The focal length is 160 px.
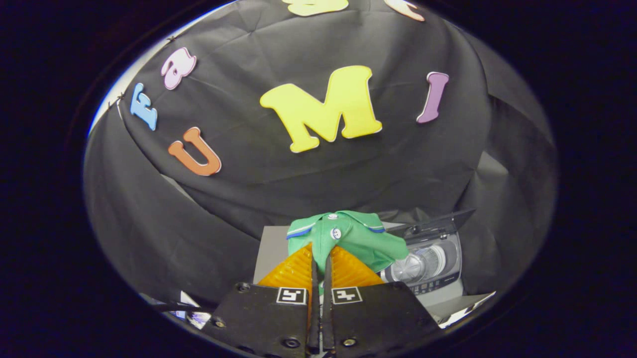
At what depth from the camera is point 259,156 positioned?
639mm

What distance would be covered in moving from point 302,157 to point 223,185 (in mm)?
511

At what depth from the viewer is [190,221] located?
738 millimetres

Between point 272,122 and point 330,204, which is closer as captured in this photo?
point 272,122

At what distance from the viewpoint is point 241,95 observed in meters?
0.40

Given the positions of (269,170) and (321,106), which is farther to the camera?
(269,170)

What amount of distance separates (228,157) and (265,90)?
0.40 meters

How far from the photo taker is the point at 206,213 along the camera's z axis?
0.86 m

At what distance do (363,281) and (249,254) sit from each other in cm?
141.6

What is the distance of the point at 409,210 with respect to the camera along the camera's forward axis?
1.23 metres

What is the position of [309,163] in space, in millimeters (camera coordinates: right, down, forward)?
(-58, -91, 697)

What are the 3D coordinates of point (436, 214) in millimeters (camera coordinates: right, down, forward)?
(898, 297, 1014)

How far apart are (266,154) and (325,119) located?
29.7 cm

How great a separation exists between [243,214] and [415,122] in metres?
1.23

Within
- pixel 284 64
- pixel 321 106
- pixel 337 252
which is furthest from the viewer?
pixel 321 106

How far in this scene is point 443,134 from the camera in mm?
588

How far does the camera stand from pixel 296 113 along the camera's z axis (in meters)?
0.47

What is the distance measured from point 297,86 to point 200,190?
865 millimetres

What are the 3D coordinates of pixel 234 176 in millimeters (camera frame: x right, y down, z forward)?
(-454, -28, 736)

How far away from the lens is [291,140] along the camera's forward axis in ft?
1.91

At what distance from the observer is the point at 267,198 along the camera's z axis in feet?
2.99

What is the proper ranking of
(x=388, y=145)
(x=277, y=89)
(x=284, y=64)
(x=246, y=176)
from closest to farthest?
(x=284, y=64)
(x=277, y=89)
(x=388, y=145)
(x=246, y=176)
